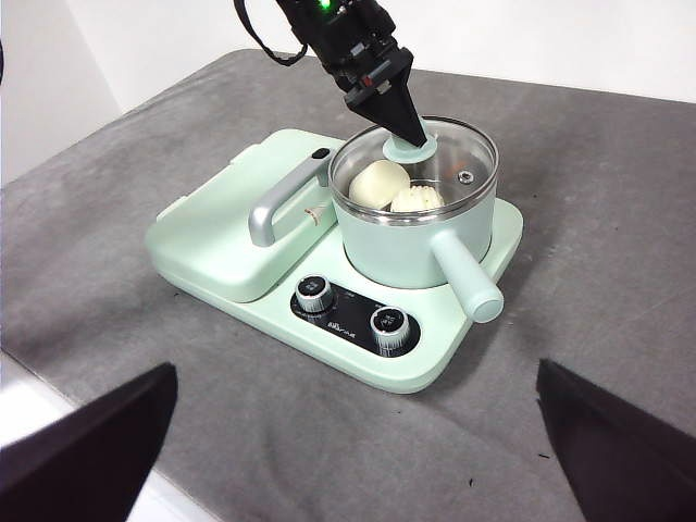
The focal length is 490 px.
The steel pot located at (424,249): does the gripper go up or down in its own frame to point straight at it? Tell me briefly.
You'd move down.
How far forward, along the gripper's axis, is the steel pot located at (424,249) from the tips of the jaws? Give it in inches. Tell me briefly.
11.6 inches ahead.
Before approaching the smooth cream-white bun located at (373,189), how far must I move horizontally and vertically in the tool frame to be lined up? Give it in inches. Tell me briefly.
The gripper should go 0.6 inches right and 1.5 inches down.
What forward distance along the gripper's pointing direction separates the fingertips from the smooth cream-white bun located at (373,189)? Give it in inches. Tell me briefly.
Close to 14.4 inches.
